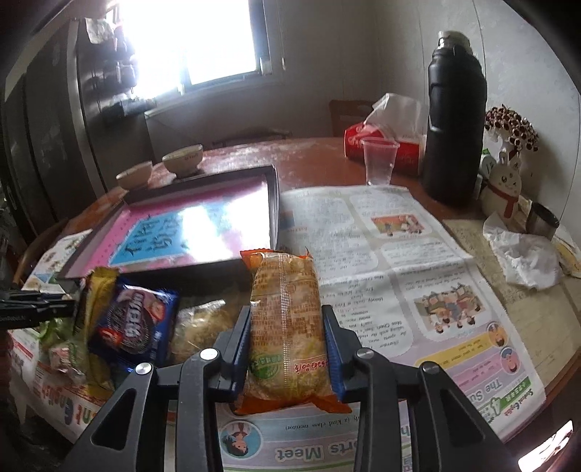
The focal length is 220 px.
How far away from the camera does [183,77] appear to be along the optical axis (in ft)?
3.26

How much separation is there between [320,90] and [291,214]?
1228mm

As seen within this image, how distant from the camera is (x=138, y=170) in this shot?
44.7 cm

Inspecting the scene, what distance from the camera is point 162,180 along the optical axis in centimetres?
51.9

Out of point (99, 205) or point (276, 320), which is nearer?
point (276, 320)

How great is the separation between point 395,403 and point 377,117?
1.617 ft

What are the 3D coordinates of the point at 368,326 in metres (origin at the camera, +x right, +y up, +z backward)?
(0.061, -0.054, -0.154)

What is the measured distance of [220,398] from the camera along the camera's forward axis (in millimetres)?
62

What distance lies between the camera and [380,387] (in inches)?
2.23

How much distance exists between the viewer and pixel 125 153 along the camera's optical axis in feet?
2.91

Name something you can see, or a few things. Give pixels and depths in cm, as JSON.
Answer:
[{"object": "newspaper", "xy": [399, 261], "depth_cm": 19.8}, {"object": "orange noodle packet", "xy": [286, 320], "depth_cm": 10.0}]

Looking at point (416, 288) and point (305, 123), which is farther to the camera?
point (305, 123)

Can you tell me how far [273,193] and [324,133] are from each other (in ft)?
3.80

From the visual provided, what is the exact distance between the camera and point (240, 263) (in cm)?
16.8

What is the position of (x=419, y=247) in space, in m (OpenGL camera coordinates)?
(0.145, 0.007, -0.215)

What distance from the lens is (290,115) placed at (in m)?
1.16

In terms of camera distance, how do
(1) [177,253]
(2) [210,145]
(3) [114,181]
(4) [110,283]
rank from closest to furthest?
(4) [110,283] → (1) [177,253] → (3) [114,181] → (2) [210,145]

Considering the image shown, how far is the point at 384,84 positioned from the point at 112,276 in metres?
1.54
